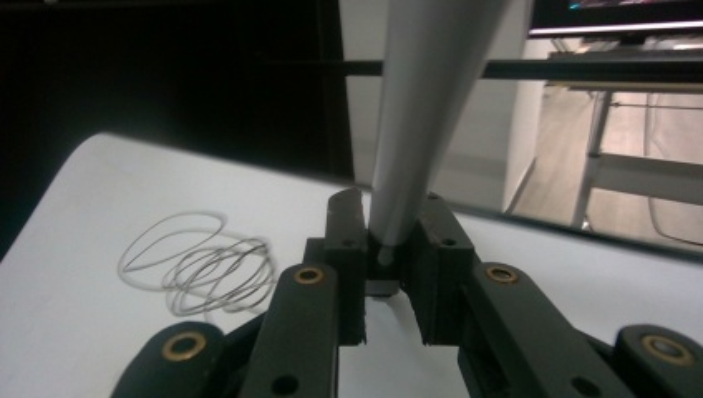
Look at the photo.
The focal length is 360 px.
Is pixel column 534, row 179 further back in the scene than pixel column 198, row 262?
yes
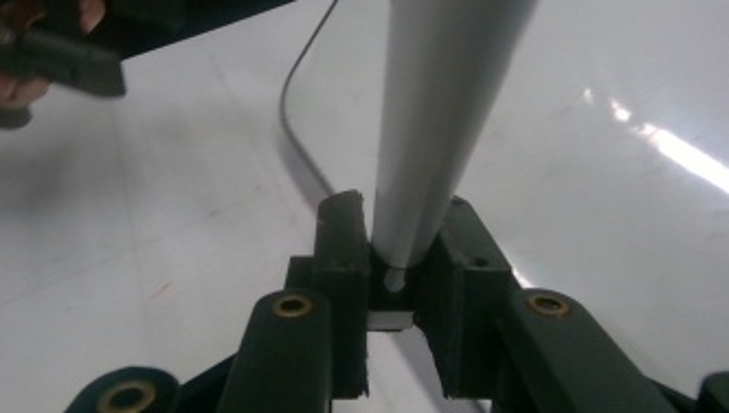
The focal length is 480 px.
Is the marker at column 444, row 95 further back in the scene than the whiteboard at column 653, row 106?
no
